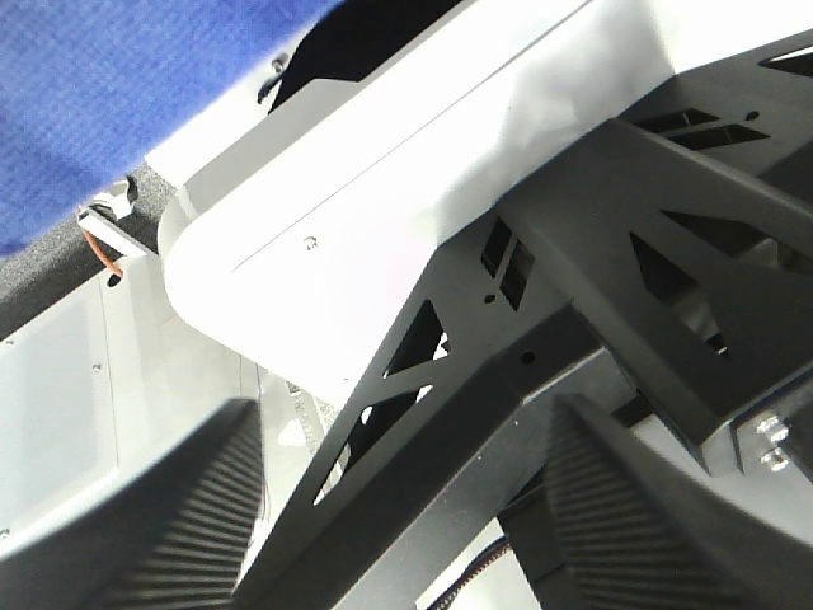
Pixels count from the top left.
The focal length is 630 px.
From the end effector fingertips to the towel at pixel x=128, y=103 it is 76 millimetres.
